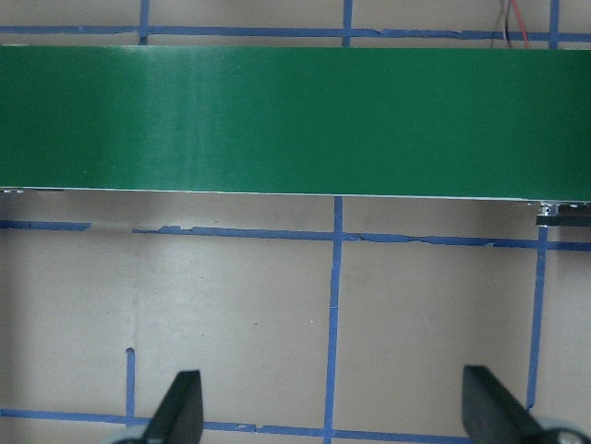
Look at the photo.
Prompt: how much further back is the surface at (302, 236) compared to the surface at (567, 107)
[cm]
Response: 9.3 centimetres

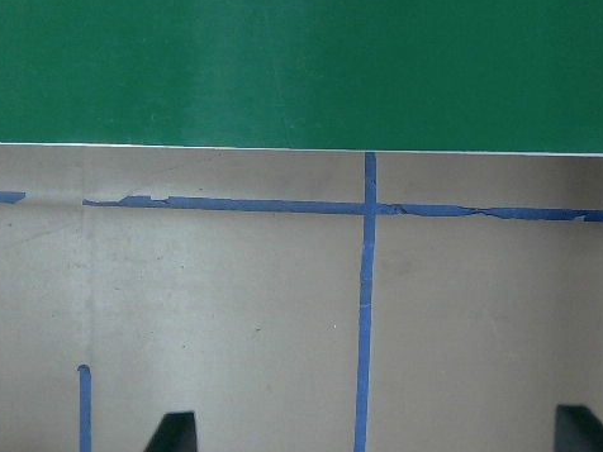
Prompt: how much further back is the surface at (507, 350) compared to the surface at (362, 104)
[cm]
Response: 8.3 centimetres

